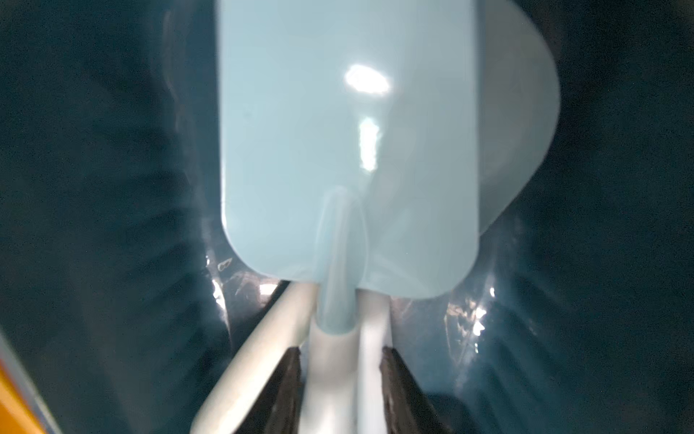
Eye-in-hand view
Prompt: What's the 3D distance point <503, 301> to point <63, 71>? Roughly is fine. Tell me briefly.
Response: A string stretched from point <503, 301> to point <63, 71> would measure 169 mm.

Prompt: distance from camera to point <191, 264>? Roughly is fine. Tell me briefly.
Response: The distance from the camera to point <191, 264> is 119 mm.

Prompt: Need depth of point <535, 232> from the camera. Roughly is fine. Tell me briefly.
Response: The distance between the lens and point <535, 232> is 86 mm.

Prompt: What's the distance to point <394, 322> from the camera position? Roughly is fine. Tell me briefly.
Response: The depth of point <394, 322> is 122 mm.

Prompt: Q: distance between point <93, 94> and point <394, 322>? Roughly is fine. Tell me briefly.
Response: Going straight from point <93, 94> to point <394, 322> covers 144 mm.

Prompt: How far from the camera would you say point <503, 301> is? Roughly is fine. Tell me briefly.
Response: The z-distance from the camera to point <503, 301> is 102 mm.

Prompt: what depth is point <63, 71> at
Roughly is fine. Tell me briefly.
Response: The distance between the lens and point <63, 71> is 71 mm.

Prompt: Is point <93, 94> less than 33 mm out from the lens?
Response: No

